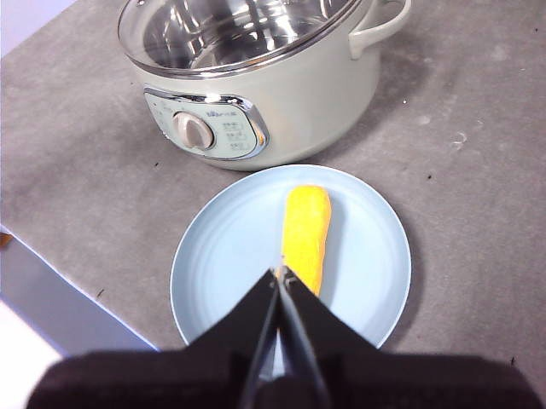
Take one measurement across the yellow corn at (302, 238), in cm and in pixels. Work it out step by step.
Actual size ≈ 3.7 cm
Edges: (283, 236), (326, 241)
Apparent size = √((326 − 283)² + (241 − 236)²) = 43 px
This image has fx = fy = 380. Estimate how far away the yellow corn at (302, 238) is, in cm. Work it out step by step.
Distance = focal length × actual size ÷ apparent size = 380 × 3.7 ÷ 43 = 32.7 cm
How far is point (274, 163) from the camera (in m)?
0.377
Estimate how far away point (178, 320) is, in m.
0.312
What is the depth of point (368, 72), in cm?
35.9
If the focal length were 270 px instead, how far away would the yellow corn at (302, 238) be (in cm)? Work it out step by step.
Distance = focal length × actual size ÷ apparent size = 270 × 3.7 ÷ 43 = 23.2 cm
